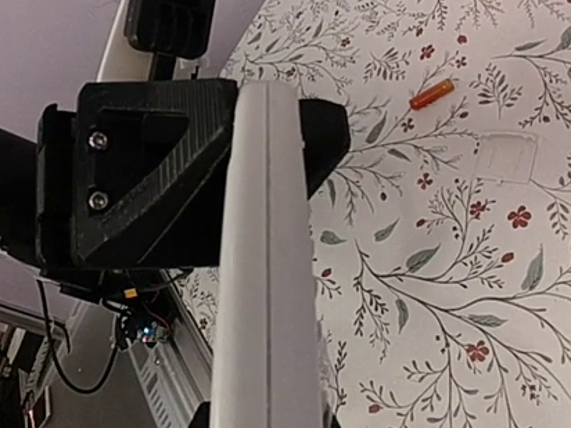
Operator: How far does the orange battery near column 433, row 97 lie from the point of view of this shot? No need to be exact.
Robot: Roughly 40 cm.
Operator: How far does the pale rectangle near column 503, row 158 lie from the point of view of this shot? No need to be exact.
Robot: Roughly 33 cm.
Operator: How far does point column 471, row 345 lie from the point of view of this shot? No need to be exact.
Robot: Roughly 30 cm.
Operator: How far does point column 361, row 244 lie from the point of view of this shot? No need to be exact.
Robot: Roughly 41 cm.
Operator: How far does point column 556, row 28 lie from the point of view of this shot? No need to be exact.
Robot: Roughly 32 cm.
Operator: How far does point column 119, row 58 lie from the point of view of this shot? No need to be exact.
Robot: Roughly 19 cm.
